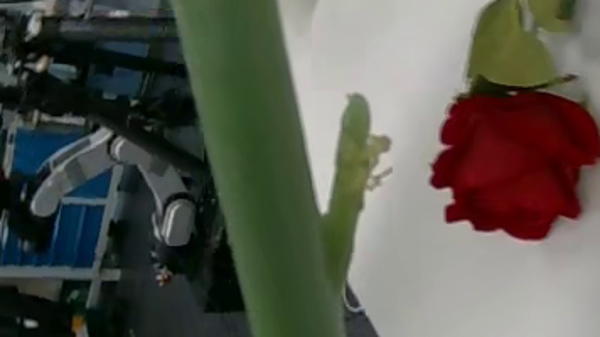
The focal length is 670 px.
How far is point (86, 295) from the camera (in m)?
4.706
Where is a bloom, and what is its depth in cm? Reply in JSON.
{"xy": [519, 165], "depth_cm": 29.7}
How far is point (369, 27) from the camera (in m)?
0.536
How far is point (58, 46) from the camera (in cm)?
119.6
